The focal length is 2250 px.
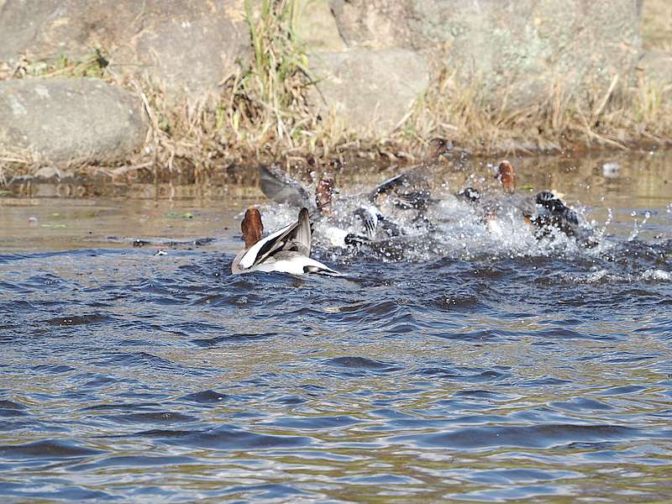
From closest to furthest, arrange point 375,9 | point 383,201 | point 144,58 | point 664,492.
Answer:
1. point 664,492
2. point 383,201
3. point 144,58
4. point 375,9

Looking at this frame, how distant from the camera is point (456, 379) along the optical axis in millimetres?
8836

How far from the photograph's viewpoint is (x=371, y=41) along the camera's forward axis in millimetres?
27891

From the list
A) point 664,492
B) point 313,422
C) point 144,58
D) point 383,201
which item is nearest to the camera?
point 664,492

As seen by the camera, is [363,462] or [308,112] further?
[308,112]

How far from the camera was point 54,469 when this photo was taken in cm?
693

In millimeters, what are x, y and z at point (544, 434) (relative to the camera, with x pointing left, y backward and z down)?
(-704, -7602, 617)

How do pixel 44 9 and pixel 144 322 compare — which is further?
pixel 44 9

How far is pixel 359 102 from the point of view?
25.1 meters

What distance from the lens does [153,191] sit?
20.5 metres

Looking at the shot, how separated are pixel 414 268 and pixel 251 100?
32.7 feet

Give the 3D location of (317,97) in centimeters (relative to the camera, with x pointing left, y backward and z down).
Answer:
(21, -2448, -168)

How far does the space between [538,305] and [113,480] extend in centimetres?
524

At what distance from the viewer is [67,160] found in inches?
830

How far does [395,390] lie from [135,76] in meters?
14.8

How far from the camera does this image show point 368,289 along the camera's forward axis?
12602 millimetres

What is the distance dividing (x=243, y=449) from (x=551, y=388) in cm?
175

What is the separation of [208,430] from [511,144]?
1922 cm

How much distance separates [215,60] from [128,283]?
11.5 metres

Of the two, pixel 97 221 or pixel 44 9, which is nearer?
pixel 97 221

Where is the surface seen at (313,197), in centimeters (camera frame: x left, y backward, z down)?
(17, -1719, -41)

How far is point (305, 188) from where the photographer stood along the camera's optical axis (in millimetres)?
17047

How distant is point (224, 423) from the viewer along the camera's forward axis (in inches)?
304
